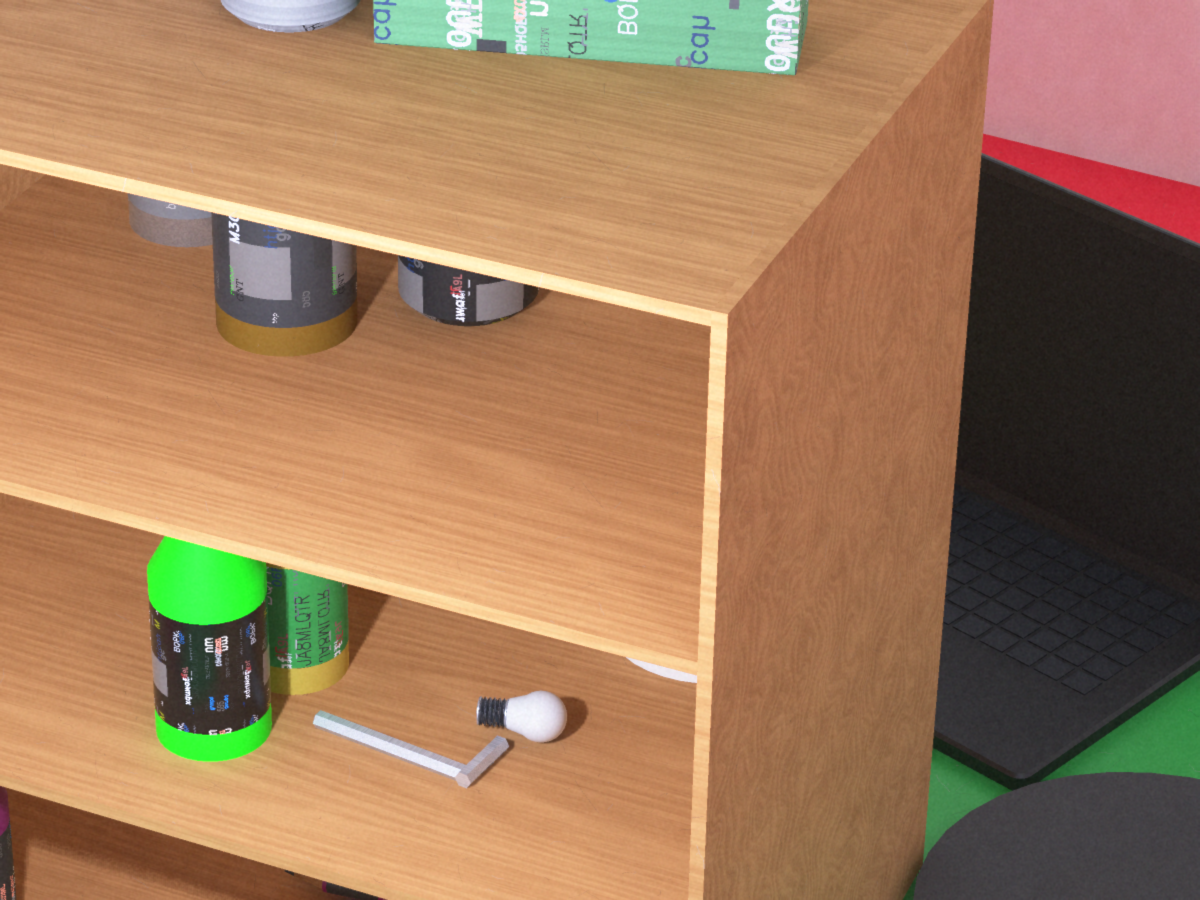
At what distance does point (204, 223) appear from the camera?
1.733m

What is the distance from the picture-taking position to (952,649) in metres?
2.018

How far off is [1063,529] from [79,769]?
69.5 cm

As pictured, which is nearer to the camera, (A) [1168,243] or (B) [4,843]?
(B) [4,843]

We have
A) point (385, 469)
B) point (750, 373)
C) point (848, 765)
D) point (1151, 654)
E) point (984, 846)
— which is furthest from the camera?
point (1151, 654)

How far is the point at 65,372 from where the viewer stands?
1.636 metres

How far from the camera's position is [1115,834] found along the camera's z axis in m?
1.885

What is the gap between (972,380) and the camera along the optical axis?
215.3cm

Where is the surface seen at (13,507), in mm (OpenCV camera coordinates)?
(-295, 29, 1837)

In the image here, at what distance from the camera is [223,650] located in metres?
1.628

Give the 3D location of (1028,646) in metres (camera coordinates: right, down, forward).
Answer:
(0.237, 0.109, 2.020)

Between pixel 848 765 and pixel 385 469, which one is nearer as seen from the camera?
pixel 385 469

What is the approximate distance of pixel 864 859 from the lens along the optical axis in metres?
1.755

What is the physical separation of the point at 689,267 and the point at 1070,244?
29.43 inches

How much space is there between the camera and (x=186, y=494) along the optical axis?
1552 mm

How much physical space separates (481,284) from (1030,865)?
0.446 m

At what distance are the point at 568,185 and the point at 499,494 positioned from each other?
16.5 centimetres
